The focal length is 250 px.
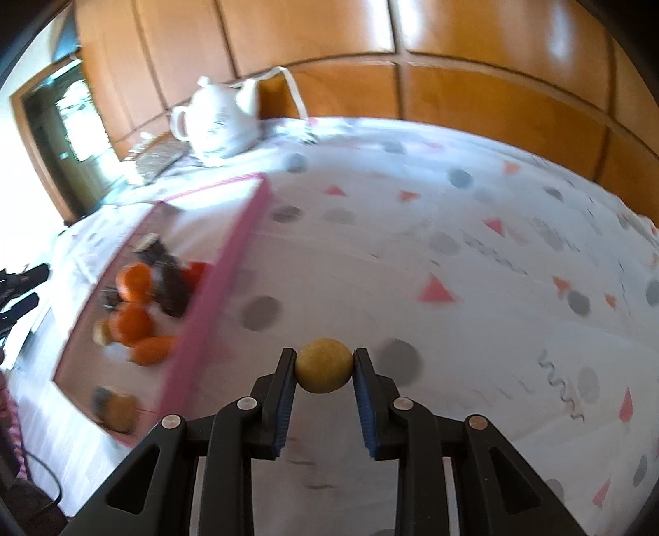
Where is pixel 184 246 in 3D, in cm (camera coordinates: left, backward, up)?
(15.4, -25.1, 4.7)

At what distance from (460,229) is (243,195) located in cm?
25.0

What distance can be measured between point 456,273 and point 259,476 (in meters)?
0.193

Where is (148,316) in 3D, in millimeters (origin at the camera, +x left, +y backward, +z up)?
(141, -169, -23)

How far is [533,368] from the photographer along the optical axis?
0.393ft

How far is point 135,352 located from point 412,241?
24.2 cm

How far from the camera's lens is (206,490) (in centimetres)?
4.0

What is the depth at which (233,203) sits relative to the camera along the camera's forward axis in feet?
0.940

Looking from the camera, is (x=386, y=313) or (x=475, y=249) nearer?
(x=386, y=313)

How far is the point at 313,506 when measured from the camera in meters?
0.094

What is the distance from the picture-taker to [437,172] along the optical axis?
0.876 feet

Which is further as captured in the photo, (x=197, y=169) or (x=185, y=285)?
(x=197, y=169)

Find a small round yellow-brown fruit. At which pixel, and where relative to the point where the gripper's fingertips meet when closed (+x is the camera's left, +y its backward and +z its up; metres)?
(324, 365), offset (0.000, 0.027, 0.005)

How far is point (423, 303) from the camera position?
167 mm

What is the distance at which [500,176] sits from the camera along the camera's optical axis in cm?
23.3

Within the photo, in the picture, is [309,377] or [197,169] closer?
[309,377]

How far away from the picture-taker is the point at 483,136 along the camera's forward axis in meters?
0.300

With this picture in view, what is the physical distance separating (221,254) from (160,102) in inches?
33.19

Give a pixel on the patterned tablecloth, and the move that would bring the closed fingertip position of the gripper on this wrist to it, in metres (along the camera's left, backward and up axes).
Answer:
(453,264), offset (-0.105, -0.057, 0.056)

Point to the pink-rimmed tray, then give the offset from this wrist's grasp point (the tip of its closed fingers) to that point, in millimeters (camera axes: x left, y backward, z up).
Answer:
(231, 264), offset (78, -74, 57)
